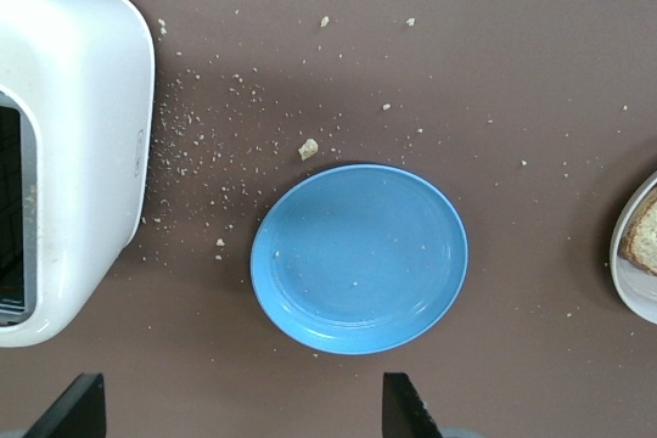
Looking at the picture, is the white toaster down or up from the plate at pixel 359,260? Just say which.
Up.

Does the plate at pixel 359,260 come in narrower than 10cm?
No.

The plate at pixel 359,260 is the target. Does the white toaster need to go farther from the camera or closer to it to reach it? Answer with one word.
Farther.

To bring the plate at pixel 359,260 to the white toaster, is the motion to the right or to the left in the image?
Left.

